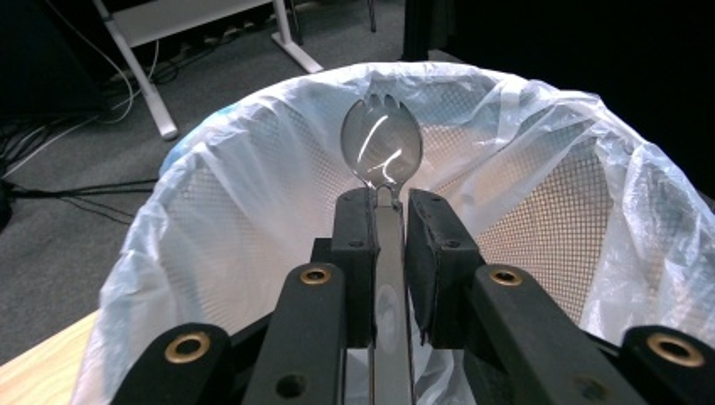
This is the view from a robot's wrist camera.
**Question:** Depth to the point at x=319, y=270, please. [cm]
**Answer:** About 7.3 cm.

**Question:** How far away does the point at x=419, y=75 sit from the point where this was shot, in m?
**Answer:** Its depth is about 0.209 m.

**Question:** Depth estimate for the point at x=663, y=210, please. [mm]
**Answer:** Depth: 149 mm.

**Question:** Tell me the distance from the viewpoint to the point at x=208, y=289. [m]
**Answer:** About 0.188 m from the camera.

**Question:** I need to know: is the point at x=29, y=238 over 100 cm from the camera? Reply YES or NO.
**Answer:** YES

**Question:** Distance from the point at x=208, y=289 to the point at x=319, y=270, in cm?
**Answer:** ~13.8 cm

